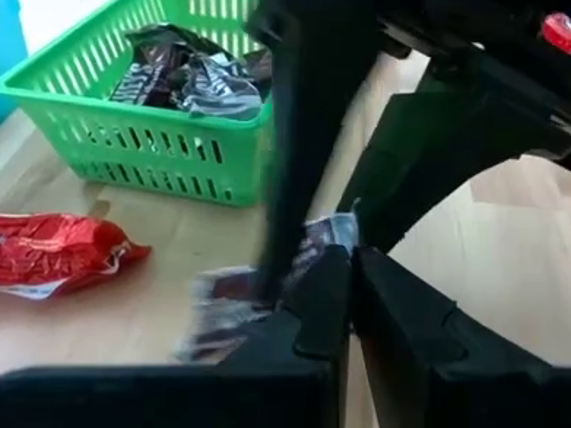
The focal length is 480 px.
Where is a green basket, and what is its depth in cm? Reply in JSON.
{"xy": [152, 149], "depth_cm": 19.3}
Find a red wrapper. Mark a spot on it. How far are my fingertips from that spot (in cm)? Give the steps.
Where the fingertips would meet: at (354, 266), depth: about 11.0 cm
Red wrapper: at (41, 254), depth: about 17.3 cm
Ahead = object depth - fingertip depth = 17.3 - 11.0 = 6.3 cm
Right of the fingertips: about -10.9 cm
Down from the fingertips: about 0.7 cm
Distance = sqrt(ahead^2 + right^2 + down^2) = sqrt(6.3^2 + (-10.9)^2 + 0.7^2) = 12.6 cm
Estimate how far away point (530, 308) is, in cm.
17.9
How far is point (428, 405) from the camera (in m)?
0.060
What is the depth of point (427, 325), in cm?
6.9
